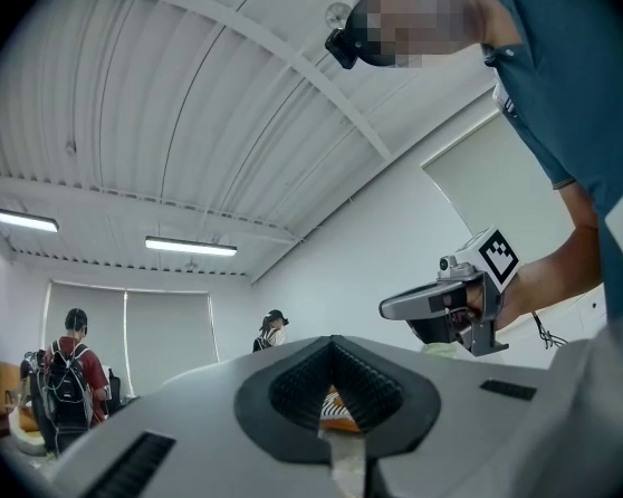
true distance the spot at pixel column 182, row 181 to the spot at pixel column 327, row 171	5.4 feet
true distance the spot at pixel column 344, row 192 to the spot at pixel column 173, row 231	8.0 feet
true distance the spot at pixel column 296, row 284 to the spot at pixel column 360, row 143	7.8 feet
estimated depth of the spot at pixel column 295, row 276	9.8 feet
